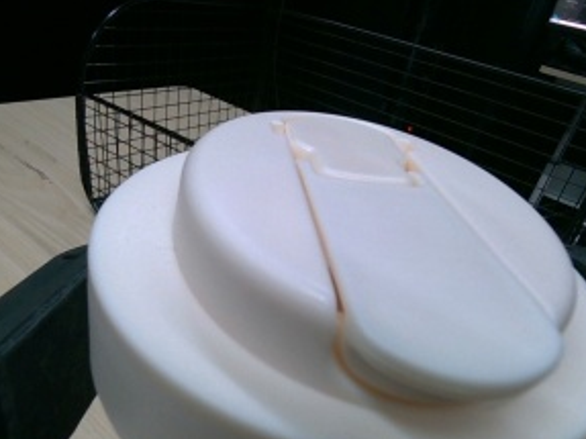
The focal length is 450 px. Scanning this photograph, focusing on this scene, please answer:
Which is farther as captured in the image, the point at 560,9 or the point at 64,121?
the point at 560,9

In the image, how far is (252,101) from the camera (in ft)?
5.856

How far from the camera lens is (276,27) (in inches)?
64.43

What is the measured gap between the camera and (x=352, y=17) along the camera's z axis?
160.3cm

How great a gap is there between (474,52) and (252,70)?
820mm

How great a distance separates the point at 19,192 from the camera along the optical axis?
0.371m

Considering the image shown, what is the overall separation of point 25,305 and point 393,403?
0.177 feet

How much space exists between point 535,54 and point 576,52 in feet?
1.020

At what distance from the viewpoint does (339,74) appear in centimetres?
172.7

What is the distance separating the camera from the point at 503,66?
1516 mm

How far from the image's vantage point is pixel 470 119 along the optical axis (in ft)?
5.534

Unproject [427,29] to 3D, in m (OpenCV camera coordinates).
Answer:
(0.498, -0.702, 1.643)

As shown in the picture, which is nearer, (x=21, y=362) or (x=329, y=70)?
(x=21, y=362)

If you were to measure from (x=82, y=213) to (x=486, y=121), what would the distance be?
1619 millimetres

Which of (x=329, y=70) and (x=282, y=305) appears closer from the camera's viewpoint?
(x=282, y=305)

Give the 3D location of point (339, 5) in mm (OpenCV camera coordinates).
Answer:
(170, -778, 1610)

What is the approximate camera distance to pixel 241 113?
66.2cm
